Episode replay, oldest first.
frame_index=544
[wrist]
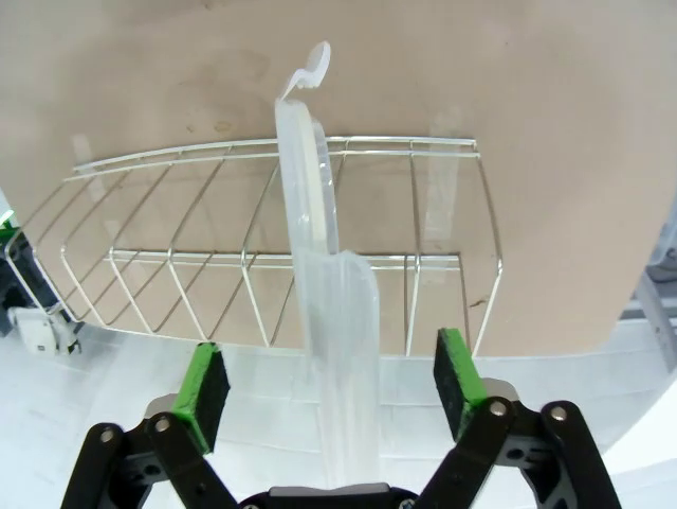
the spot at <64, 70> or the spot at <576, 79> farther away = the spot at <64, 70>
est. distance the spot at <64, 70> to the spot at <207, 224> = 0.169 m
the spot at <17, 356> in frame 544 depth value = 1.845 m
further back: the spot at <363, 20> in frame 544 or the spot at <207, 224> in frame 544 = the spot at <207, 224> in frame 544
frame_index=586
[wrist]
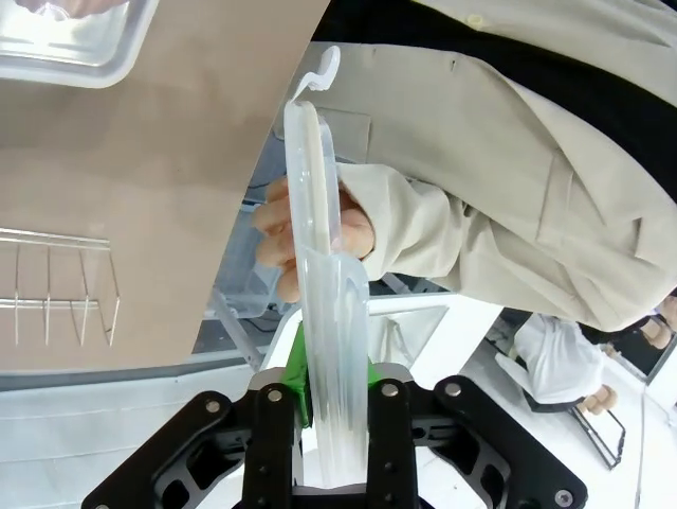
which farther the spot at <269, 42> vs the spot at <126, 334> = the spot at <126, 334>
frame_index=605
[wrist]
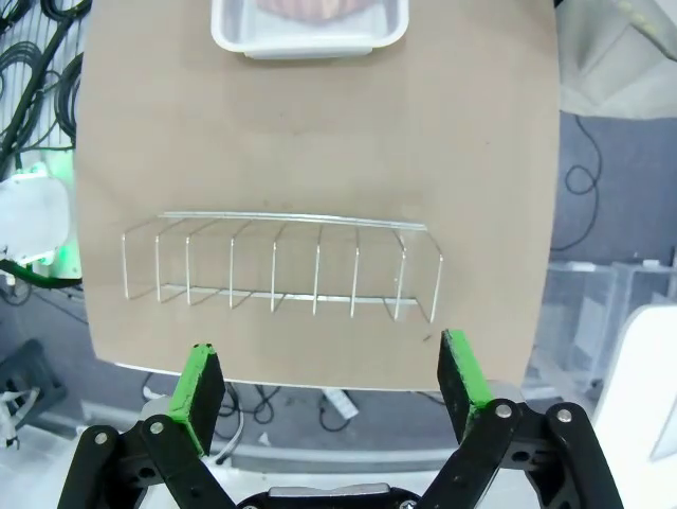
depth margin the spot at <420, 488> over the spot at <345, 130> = 1.031 m
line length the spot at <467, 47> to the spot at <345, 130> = 0.172 m
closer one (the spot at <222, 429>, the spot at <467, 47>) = the spot at <467, 47>
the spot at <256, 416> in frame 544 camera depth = 1.425 m
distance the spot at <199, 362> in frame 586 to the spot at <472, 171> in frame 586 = 1.762 m
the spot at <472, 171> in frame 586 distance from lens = 0.362 m
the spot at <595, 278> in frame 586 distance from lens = 0.311 m
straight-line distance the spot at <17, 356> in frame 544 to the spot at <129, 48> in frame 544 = 2.737 m
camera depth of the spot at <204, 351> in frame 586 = 1.758 m
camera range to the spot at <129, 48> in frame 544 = 0.193 m
